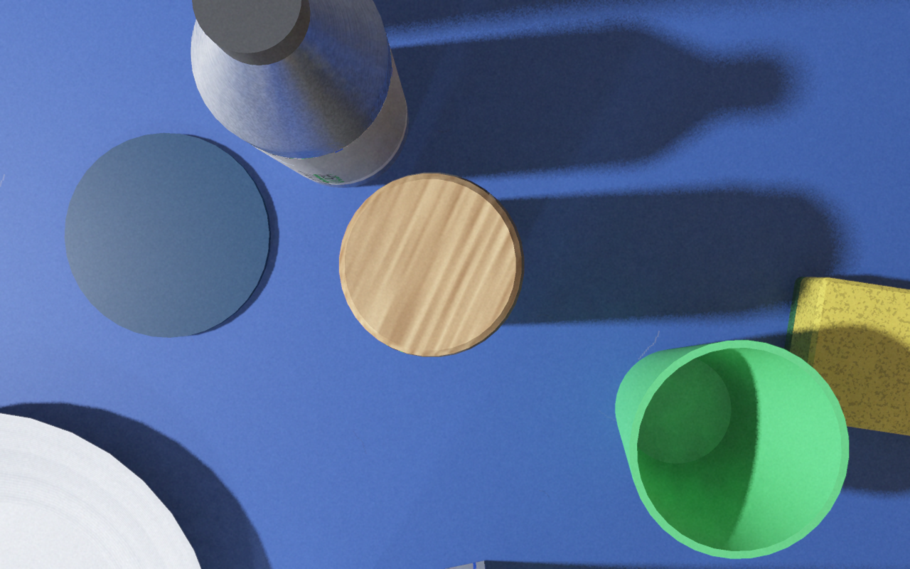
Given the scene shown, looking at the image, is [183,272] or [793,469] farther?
[183,272]

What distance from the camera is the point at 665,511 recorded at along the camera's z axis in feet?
1.048

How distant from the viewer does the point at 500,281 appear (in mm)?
244

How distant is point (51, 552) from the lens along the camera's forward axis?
39.1 cm

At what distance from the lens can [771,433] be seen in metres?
0.353

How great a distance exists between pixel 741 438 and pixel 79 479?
1.062 feet

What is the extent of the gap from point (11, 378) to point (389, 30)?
0.260m

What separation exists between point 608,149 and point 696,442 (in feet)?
0.506

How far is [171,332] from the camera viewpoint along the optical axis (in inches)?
15.29

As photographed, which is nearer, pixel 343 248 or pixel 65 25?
pixel 343 248

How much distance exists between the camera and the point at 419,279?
244 mm

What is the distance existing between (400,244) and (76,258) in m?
0.224

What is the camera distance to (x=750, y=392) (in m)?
0.367

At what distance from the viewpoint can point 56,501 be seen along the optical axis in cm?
38.7

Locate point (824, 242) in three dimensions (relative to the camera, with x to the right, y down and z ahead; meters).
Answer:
(0.187, -0.021, 0.391)

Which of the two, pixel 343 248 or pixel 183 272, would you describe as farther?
pixel 183 272

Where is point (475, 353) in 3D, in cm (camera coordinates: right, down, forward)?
(1.1, 3.5, 39.3)
